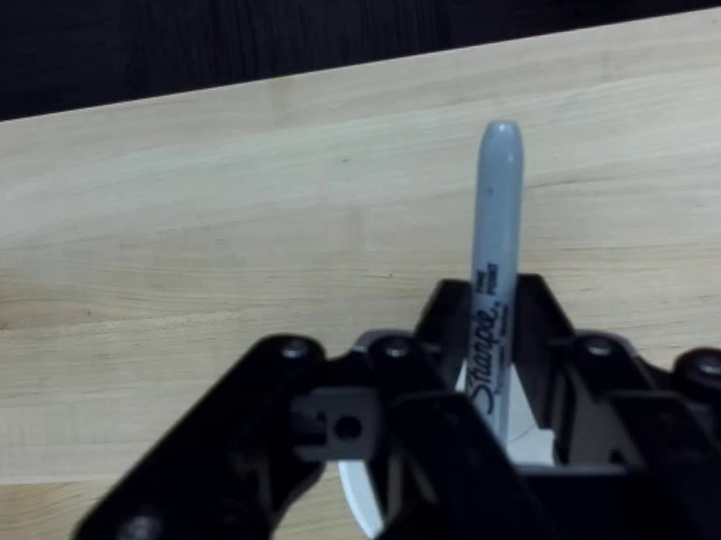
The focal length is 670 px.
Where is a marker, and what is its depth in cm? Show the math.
Location: (501, 148)
Opposite edges: (470, 279), (515, 282)
Size in pixels = sqrt((515 - 470)^2 + (282 - 279)^2) = 45 px
True size: about 1.1 cm
Distance from the camera = focal length * true size / size in pixels = 670 * 1.1 / 45 = 16.4 cm
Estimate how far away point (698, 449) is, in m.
0.092
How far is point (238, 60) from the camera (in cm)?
123.7
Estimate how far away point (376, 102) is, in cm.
31.8
